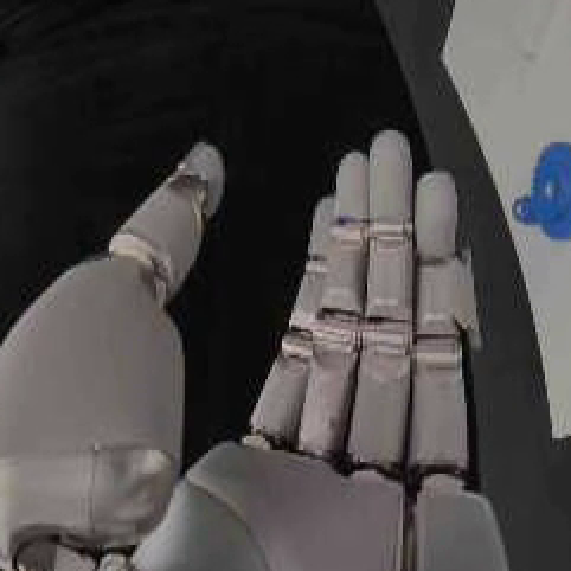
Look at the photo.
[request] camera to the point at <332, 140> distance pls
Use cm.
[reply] 79.1 centimetres
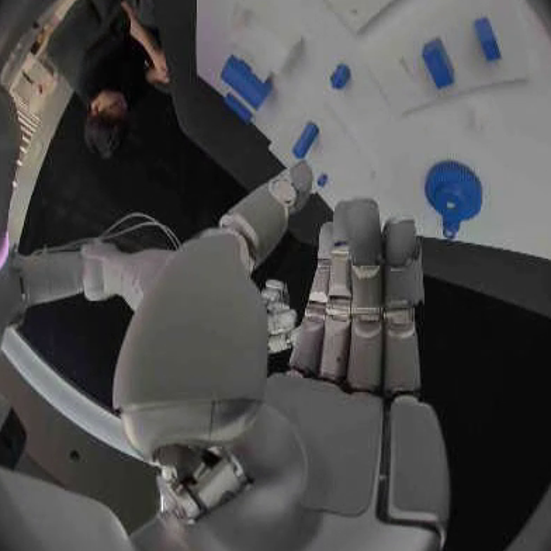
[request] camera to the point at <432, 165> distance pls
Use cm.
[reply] 13.8 centimetres
